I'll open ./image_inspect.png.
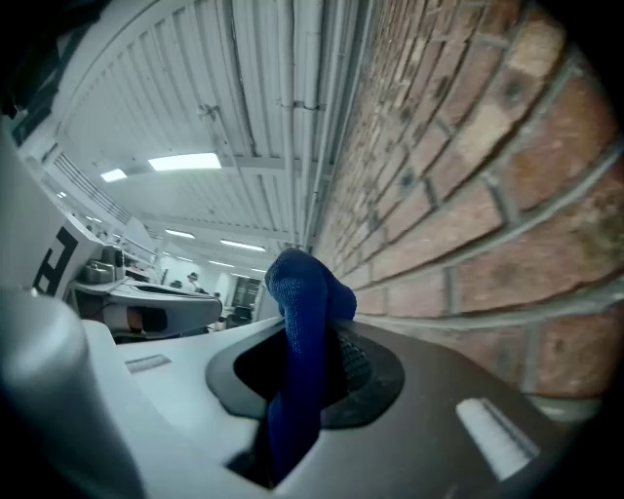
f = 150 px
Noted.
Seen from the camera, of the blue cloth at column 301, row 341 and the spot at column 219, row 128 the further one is the spot at column 219, row 128.
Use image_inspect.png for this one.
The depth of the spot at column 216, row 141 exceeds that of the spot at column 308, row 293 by 1.25 metres.
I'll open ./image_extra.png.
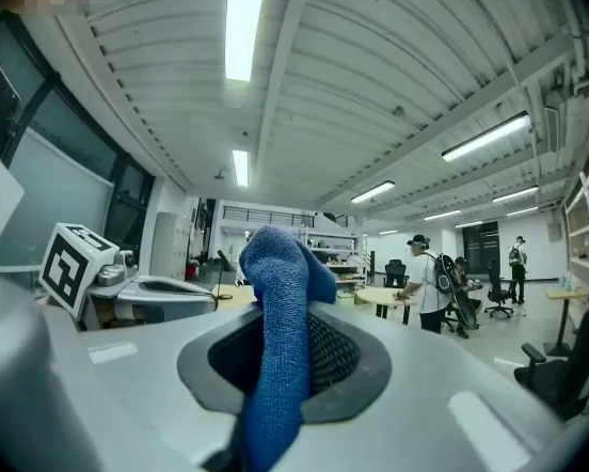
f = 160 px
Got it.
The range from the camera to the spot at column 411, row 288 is 1.56 metres.
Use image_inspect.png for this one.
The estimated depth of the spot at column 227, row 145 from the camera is 1.34 metres.
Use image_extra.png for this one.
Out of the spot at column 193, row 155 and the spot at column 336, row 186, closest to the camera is the spot at column 193, row 155.
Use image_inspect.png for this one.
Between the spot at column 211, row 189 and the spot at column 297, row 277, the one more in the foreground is the spot at column 297, row 277.
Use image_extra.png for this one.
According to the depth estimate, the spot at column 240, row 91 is 1.19 metres from the camera.
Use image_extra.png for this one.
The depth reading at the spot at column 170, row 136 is 1.74 metres.
